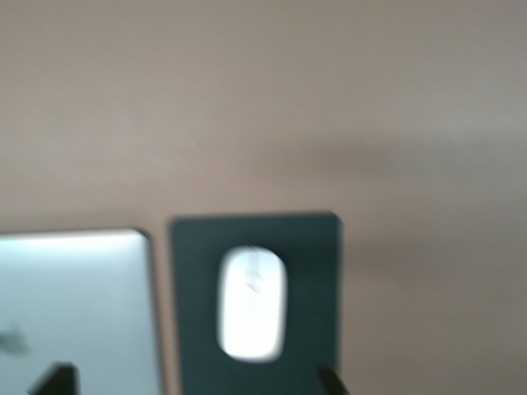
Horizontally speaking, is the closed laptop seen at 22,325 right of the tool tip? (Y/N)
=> N.
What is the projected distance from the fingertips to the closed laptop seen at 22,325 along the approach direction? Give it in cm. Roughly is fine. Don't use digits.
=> Twenty-four centimetres.
